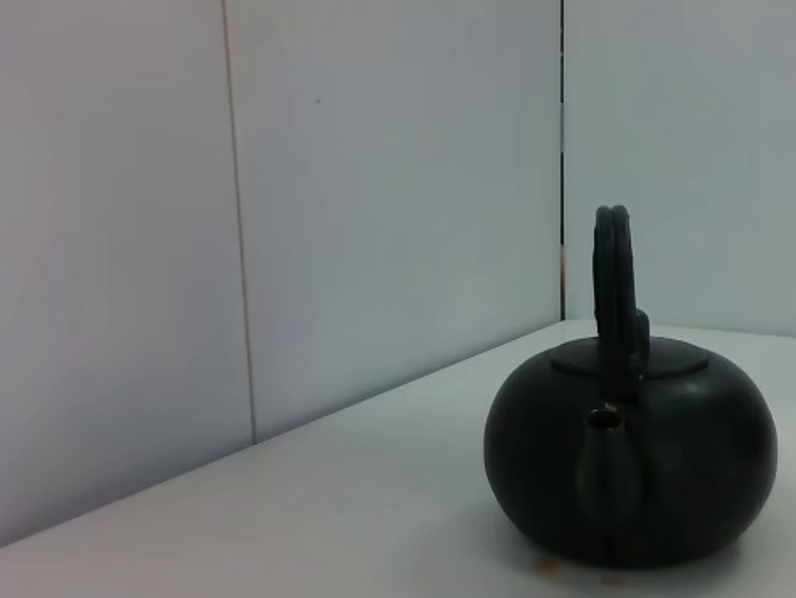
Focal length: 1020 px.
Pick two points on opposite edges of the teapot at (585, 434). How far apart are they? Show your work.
Physical size ≈ 11.8 cm
Endpoints: (496, 500), (703, 348)
Apparent size = √((703 − 496)² + (500 − 348)²) = 257 px
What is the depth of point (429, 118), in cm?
77.2
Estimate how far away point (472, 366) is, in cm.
82.5
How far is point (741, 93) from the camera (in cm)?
85.6
